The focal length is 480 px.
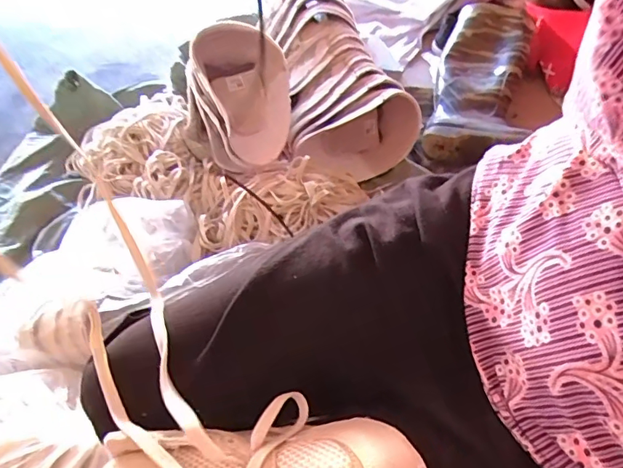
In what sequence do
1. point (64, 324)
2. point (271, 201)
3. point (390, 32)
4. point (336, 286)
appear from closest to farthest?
point (336, 286) < point (64, 324) < point (271, 201) < point (390, 32)

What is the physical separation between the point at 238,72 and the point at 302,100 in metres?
0.114

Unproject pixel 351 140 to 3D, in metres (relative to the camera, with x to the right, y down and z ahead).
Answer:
(0.068, -0.160, 0.826)

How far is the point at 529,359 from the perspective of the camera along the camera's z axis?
264 millimetres

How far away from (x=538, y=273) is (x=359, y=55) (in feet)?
2.168

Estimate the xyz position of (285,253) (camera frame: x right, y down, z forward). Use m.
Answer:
(-0.019, 0.014, 0.354)

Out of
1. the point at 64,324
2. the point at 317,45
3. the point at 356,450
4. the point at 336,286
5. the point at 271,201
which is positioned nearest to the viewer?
the point at 356,450

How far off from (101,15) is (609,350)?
0.945 metres

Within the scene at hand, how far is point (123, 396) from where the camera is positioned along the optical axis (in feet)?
1.061

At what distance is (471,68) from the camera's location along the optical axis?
91.5 cm

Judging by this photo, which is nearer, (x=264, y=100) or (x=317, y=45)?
(x=264, y=100)

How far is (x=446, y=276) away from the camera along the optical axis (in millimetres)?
343

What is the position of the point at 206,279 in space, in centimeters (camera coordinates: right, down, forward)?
(-13.3, 5.7, 61.1)

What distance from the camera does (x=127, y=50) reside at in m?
1.037

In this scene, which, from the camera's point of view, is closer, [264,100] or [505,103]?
[264,100]

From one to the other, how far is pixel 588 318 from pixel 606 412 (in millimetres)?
45

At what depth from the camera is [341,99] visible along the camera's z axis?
799 mm

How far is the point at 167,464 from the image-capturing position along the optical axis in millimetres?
279

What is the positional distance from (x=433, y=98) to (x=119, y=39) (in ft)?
2.089

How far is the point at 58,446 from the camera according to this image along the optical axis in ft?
1.399

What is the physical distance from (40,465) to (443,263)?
377mm

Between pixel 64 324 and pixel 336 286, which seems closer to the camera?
pixel 336 286

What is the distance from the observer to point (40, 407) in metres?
0.467
